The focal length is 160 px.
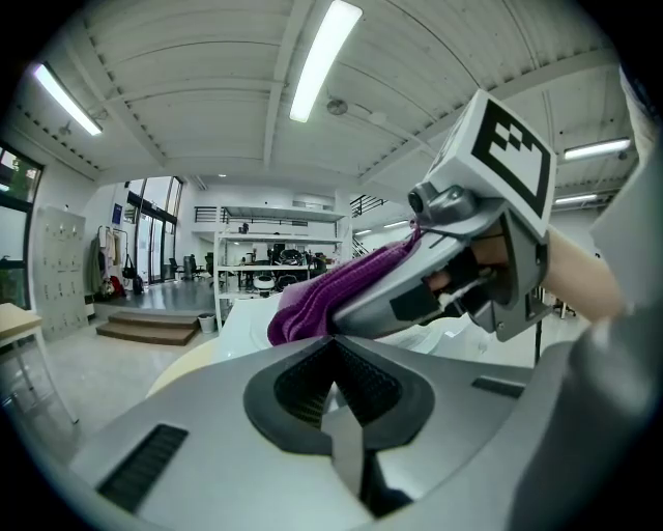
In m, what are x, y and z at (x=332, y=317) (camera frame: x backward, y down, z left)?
(-0.124, 0.047, -0.001)

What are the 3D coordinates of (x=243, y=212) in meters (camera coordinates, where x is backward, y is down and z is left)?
(-2.160, -0.744, 1.334)

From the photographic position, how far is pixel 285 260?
2.202 m

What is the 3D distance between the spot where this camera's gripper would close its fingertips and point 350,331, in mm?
13

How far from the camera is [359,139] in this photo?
1954 mm

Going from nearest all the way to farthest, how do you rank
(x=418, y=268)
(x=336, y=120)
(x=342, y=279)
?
(x=418, y=268)
(x=342, y=279)
(x=336, y=120)

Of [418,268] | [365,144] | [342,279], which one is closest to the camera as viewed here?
[418,268]

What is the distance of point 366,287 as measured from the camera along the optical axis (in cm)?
12.0

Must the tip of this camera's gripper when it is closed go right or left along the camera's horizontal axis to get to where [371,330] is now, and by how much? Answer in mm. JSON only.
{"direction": "right", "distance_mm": 24}

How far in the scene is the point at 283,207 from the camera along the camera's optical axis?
2136 mm

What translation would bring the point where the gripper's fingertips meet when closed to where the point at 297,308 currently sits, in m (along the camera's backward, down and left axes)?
(-0.019, -0.012, 0.037)

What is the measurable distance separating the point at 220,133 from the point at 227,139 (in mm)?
161

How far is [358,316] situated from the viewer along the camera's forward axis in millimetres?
115

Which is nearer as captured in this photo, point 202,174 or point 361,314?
point 361,314

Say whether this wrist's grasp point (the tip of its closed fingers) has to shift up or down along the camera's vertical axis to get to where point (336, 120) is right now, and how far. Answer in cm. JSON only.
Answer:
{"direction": "up", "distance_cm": 184.5}

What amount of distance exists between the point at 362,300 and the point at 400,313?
3.0 cm

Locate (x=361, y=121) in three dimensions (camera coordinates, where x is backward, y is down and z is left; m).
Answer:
(-1.612, -1.794, -0.384)

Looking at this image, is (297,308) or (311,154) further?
(311,154)

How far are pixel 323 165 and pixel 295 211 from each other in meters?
1.194

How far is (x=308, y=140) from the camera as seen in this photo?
1986 mm

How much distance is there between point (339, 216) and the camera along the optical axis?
2545 mm

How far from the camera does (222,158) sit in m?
2.086

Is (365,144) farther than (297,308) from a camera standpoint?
Yes

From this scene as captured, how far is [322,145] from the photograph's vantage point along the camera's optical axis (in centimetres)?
211.7

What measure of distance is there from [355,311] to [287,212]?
7.845 feet

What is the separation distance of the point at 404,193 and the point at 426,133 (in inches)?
85.49

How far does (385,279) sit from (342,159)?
2983 mm
